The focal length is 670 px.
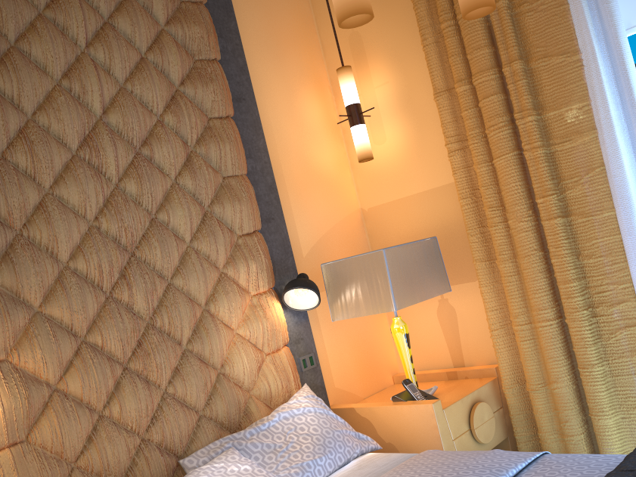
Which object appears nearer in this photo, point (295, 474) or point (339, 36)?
point (295, 474)

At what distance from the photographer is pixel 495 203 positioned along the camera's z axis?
3.23m

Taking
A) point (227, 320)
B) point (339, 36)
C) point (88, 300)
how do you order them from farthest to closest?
1. point (339, 36)
2. point (227, 320)
3. point (88, 300)

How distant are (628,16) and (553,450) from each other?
81.9 inches

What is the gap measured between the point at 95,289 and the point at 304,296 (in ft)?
3.46

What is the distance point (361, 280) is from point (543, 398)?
1041mm

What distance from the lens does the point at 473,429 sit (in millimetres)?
3183

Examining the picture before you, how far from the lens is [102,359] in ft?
8.52

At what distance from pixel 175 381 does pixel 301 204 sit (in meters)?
1.29

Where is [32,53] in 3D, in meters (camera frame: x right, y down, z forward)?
(-1.12, -0.72, 2.67)

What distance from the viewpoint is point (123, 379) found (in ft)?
8.71

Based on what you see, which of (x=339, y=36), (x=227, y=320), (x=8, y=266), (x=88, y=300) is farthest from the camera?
(x=339, y=36)

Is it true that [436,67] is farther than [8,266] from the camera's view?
Yes

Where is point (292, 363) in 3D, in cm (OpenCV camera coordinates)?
(-13, 62, 329)

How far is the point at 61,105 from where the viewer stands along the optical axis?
269 cm

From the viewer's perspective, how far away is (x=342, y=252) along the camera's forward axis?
3.86 meters

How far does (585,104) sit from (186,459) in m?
2.29

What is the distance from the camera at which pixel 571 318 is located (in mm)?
3037

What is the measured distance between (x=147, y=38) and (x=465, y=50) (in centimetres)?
151

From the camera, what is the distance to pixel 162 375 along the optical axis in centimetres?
277

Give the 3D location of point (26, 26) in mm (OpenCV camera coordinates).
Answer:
(-1150, -836, 2695)

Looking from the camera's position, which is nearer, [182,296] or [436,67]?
[182,296]

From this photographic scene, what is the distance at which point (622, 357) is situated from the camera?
9.77ft
